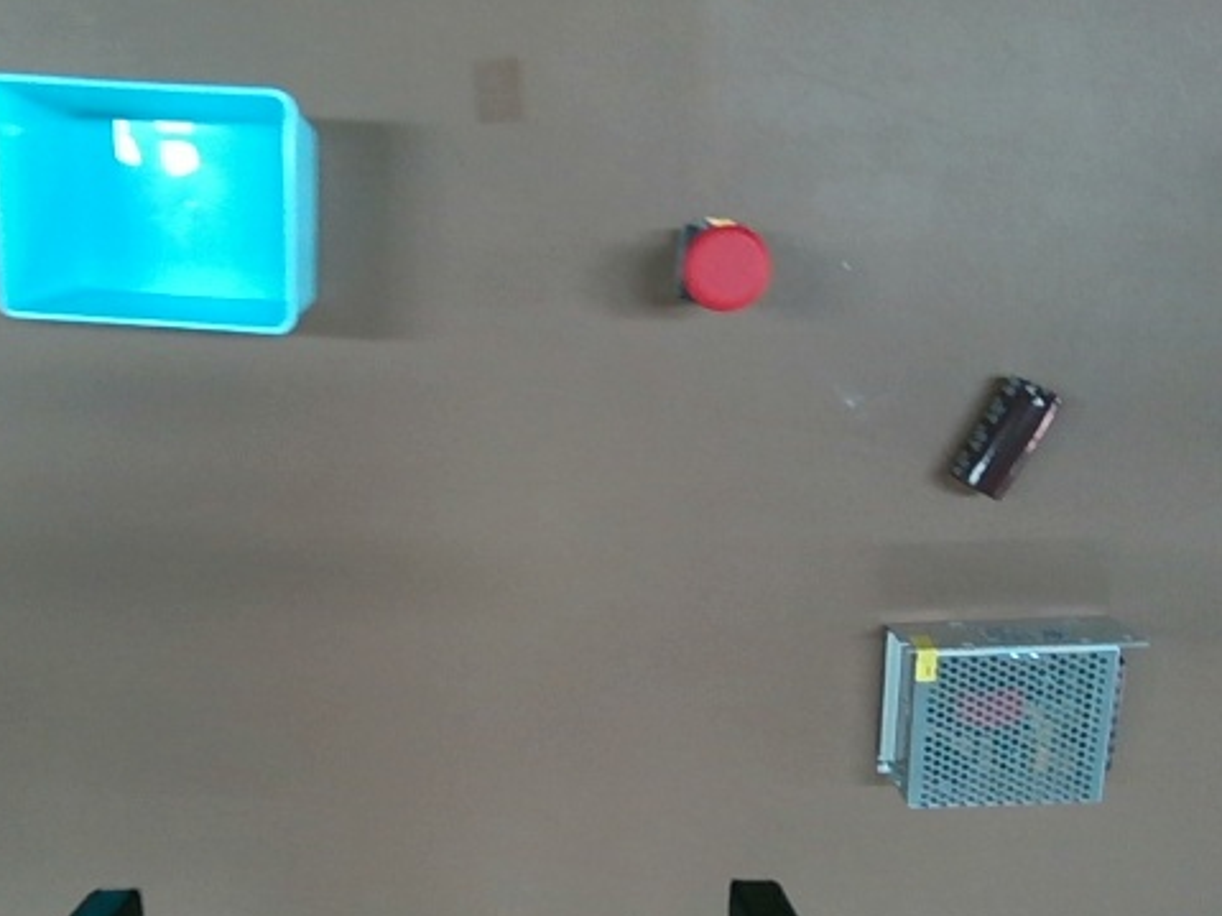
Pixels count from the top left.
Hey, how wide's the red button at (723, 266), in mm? 42 mm
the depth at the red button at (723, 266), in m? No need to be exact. 0.44 m
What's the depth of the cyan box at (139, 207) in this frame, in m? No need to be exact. 0.52 m
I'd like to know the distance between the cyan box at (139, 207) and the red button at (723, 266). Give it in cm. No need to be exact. 30 cm
